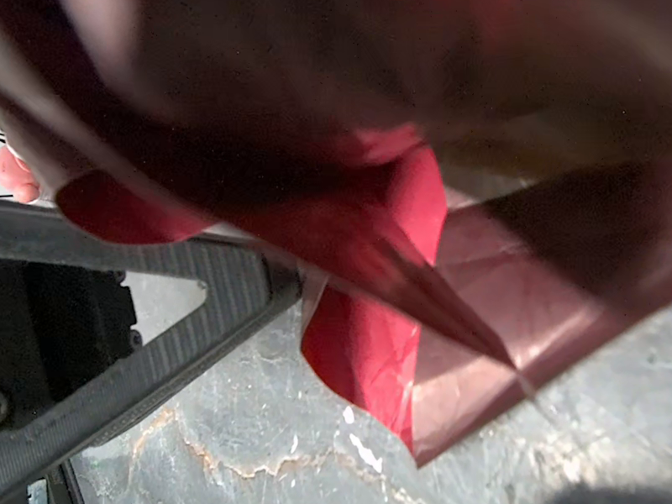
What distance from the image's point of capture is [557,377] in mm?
91

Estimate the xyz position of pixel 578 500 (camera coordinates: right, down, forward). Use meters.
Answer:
(0.040, 0.038, 0.087)

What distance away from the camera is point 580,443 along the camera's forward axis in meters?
0.087

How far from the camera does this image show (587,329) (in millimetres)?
85

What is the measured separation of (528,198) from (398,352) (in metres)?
0.043

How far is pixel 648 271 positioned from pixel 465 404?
0.148 ft

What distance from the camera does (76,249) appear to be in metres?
0.143

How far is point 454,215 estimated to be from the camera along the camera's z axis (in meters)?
0.108

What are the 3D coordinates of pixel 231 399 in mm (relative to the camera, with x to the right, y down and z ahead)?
(-33, 47, 206)

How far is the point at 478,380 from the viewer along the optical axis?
0.104 metres

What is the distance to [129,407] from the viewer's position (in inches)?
5.67

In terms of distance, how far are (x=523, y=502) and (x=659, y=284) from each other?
45 mm

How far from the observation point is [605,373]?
83 mm

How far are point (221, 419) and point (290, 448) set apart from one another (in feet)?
0.161

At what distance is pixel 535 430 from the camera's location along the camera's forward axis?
95 mm

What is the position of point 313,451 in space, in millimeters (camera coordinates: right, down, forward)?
(-5, 51, 159)
